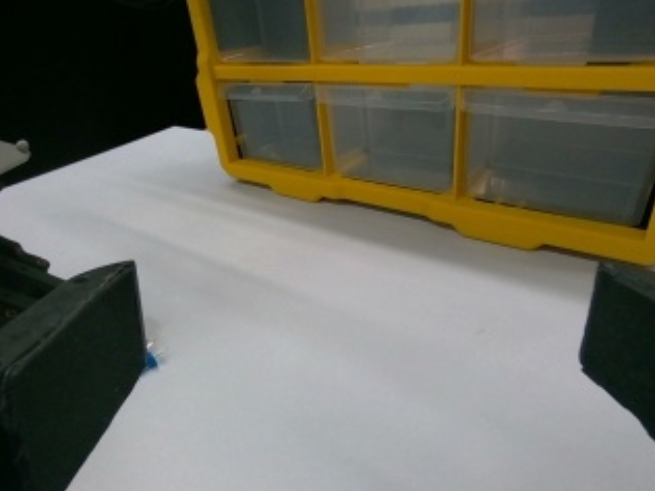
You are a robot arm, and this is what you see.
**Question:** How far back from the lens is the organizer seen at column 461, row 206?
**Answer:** approximately 32.8 cm

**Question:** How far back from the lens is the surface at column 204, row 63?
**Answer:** approximately 42.3 cm

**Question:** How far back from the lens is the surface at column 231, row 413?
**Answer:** approximately 21.9 cm

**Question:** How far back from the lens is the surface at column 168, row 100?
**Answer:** approximately 106.5 cm

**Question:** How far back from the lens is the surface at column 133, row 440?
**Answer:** approximately 21.1 cm

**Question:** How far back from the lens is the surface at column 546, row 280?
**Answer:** approximately 28.0 cm

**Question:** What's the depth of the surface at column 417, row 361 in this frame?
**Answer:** approximately 23.5 cm

